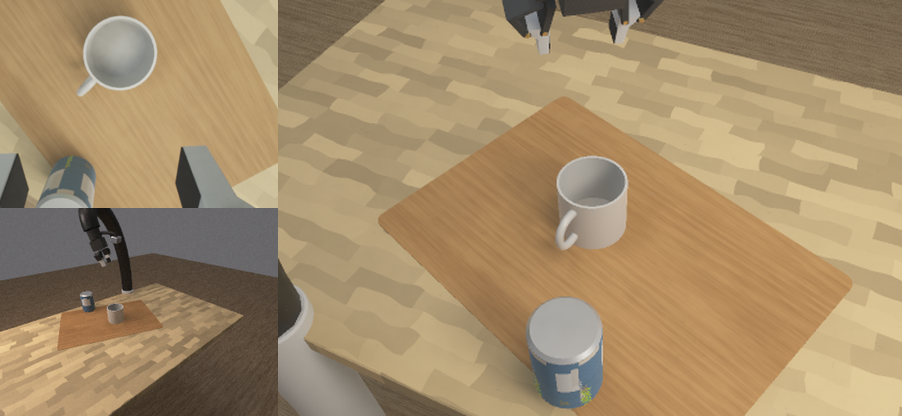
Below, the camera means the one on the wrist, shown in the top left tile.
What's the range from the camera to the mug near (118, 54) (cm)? 38.6 cm.
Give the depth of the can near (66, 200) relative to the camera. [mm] It's about 324 mm away.
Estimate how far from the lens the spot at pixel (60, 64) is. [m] The depth is 0.385 m.
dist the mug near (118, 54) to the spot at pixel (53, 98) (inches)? About 4.7 in, straight-line.
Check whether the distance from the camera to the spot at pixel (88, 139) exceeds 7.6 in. Yes.
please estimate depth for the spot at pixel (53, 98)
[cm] Maybe 39.8 cm.
